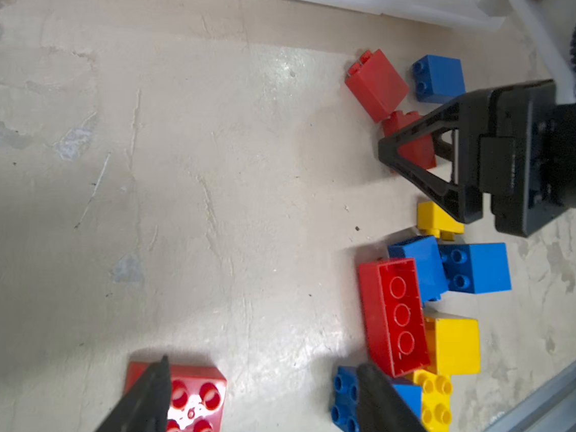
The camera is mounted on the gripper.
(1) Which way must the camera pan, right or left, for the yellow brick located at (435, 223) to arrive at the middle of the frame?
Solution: right
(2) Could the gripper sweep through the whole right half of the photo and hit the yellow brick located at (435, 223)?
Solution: yes
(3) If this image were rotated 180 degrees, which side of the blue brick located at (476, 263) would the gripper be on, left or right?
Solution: right
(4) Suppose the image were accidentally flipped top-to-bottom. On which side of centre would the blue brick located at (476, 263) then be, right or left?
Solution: right
